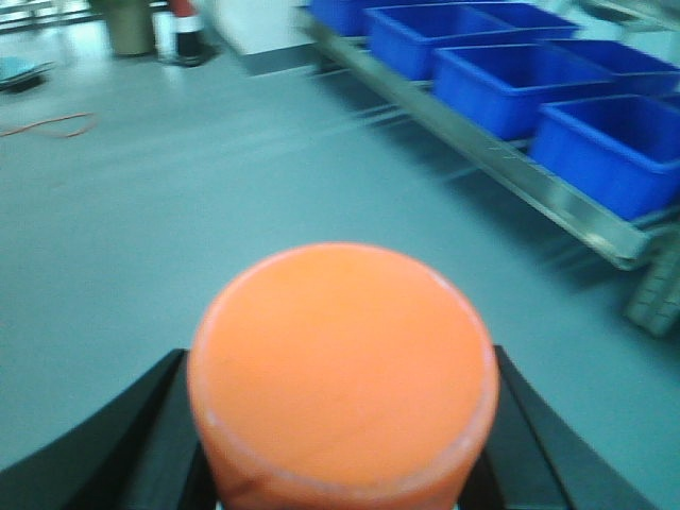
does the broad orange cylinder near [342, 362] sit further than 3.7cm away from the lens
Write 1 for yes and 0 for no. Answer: 1
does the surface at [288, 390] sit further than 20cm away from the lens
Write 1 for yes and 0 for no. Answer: 0
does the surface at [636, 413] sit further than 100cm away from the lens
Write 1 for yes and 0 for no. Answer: 1
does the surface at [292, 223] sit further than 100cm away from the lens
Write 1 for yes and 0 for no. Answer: 1
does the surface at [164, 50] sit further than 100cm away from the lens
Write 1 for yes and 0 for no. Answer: 1
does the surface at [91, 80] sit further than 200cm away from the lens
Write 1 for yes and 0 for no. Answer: 1
